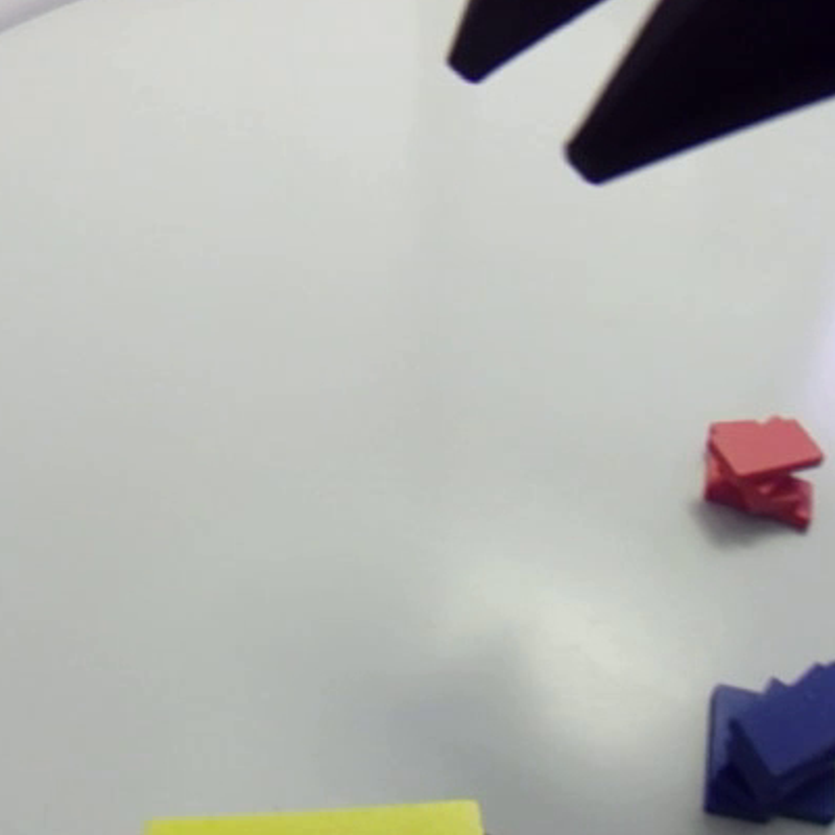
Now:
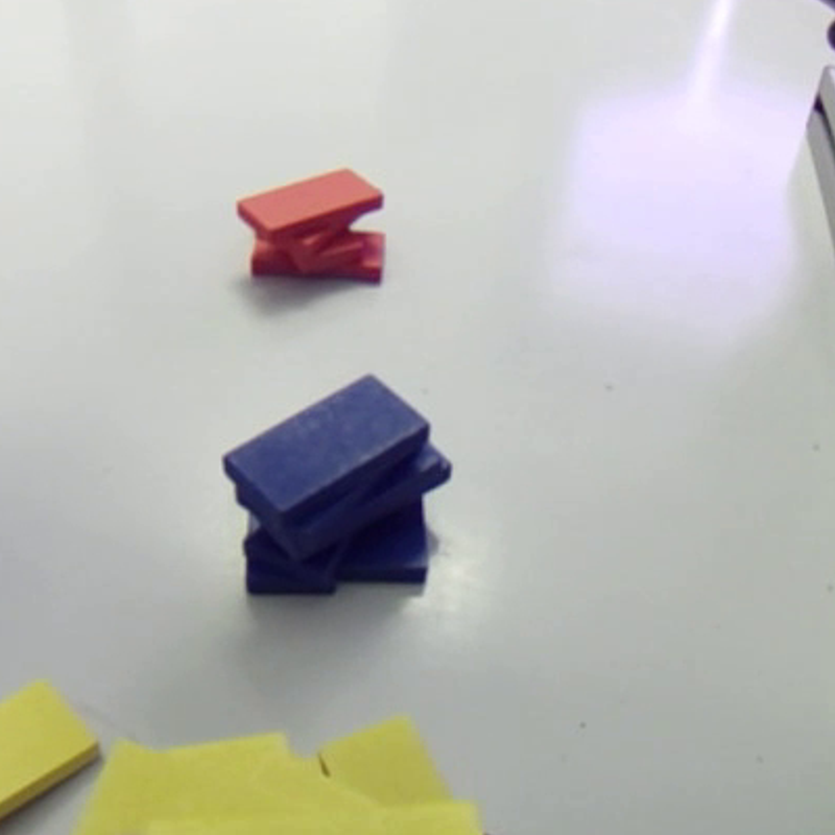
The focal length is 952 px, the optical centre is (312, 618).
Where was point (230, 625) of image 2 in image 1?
[686, 831]
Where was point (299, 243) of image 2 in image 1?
[755, 488]
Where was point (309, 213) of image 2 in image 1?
[771, 464]
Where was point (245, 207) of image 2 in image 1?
[713, 439]
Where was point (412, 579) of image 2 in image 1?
[822, 823]
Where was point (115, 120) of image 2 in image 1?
[560, 280]
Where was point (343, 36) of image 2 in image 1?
[752, 230]
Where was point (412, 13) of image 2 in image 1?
[807, 213]
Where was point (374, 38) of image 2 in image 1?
[779, 239]
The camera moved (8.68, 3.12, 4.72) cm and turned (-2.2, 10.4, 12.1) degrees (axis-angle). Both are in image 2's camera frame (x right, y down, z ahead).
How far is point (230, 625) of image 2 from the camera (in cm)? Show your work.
Same point in image 1: (686, 831)
Lens distortion: too large to triangulate
Estimated depth ≈ 21.8 cm
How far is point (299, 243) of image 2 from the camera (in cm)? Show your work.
Same point in image 1: (755, 488)
Lens distortion: too large to triangulate
Estimated depth ≈ 27.5 cm
